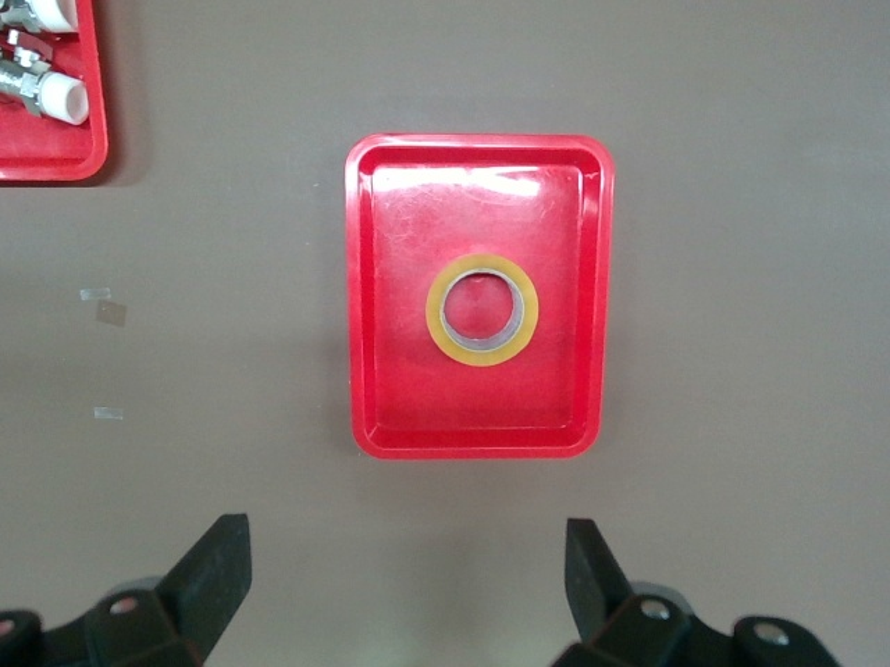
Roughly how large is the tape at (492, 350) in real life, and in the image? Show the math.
Physical size ~ 11.3 cm
Edge pixels: (481, 254), (481, 366)
Size in the image = 366 - 254 = 112 px
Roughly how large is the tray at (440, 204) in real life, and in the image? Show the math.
Physical size ~ 32.9 cm
Edge pixels: (479, 135), (479, 457)
Size in the image = 457 - 135 = 322 px
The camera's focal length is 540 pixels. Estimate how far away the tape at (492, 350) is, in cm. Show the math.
Distance = focal length * physical size / size in the image = 540 * 11.3 / 112 = 54.5 cm
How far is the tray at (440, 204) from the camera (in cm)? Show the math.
Distance = focal length * physical size / size in the image = 540 * 32.9 / 322 = 55.2 cm
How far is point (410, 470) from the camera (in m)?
0.608
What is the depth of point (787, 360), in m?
0.596
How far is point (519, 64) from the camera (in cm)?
53.1
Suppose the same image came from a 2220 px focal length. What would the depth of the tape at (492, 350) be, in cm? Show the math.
Distance = focal length * physical size / size in the image = 2220 * 11.3 / 112 = 224.0 cm
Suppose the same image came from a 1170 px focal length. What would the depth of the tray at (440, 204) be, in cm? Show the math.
Distance = focal length * physical size / size in the image = 1170 * 32.9 / 322 = 119.5 cm
